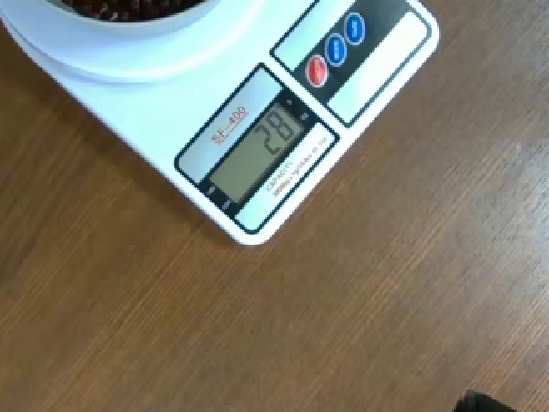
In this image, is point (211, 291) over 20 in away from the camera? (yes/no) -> no
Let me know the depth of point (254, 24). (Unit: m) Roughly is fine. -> about 0.27 m
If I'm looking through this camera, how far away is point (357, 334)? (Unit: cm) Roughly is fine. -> about 30 cm
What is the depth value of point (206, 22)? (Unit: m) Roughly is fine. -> about 0.25 m
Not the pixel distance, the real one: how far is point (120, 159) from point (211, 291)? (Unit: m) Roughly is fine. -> about 0.09 m
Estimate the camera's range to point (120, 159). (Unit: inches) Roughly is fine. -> about 11 in
